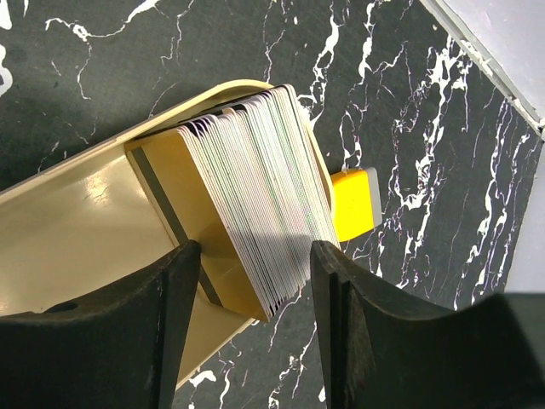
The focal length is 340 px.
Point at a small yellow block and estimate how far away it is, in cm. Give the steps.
Pixel: (358, 212)
Opposite edges: (353, 170), (359, 235)
Size in the image = √((359 - 353)² + (235 - 170)²) = 65 px
Actual size ≈ 4.4 cm
Depth = focal length · actual size / size in the image = 340 · 4.4 / 65 = 23.0 cm
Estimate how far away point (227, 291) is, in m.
0.153
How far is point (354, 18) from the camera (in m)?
0.229
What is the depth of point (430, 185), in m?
0.305
